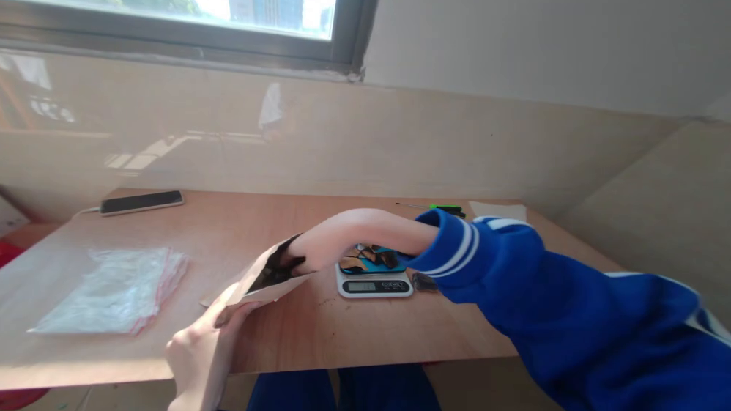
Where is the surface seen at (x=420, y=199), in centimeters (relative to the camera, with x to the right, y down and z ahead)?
(15.5, -2.0, 71.5)

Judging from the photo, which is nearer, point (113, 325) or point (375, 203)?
point (113, 325)

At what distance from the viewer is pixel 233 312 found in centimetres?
27.5

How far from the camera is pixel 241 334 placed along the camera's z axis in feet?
1.01

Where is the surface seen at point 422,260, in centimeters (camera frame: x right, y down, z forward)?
(4.0, 5.4, 17.7)

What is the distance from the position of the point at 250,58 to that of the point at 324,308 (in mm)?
615

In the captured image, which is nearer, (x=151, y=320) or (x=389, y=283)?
(x=151, y=320)

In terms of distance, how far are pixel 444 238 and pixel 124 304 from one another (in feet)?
1.45

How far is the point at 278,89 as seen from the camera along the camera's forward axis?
1.11 m

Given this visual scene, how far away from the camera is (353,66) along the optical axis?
0.48 m

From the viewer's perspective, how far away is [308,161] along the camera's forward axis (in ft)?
2.14

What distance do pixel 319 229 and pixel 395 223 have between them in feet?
0.23

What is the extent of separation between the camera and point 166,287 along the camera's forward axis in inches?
12.75

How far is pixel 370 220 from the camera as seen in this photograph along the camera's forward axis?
7.42 inches

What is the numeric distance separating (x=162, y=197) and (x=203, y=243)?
0.25 meters

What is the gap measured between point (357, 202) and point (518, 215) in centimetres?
48.5

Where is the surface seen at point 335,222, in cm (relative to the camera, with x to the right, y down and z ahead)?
(-2.7, 2.0, 20.1)

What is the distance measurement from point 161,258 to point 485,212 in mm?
836

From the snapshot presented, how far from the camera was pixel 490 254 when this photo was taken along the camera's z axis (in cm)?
17.8

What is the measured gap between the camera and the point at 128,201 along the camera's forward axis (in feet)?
1.59
